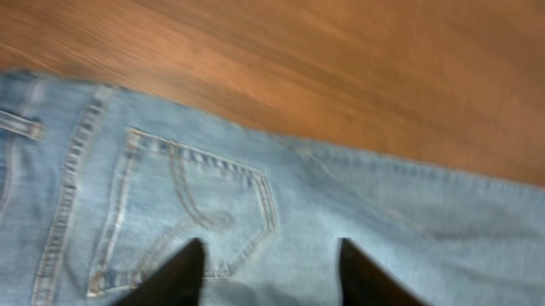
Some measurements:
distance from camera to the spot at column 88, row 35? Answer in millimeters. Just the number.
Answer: 256
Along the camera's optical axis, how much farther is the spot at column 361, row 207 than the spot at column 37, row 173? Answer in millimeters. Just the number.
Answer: 68
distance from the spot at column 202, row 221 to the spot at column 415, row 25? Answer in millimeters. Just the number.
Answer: 341
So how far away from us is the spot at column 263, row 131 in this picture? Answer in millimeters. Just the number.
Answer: 288
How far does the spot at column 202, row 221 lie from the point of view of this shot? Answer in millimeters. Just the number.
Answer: 269
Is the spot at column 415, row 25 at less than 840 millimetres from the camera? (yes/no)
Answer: Yes
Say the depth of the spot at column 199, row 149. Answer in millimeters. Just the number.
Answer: 272
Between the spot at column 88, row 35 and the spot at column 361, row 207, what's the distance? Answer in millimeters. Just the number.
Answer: 326
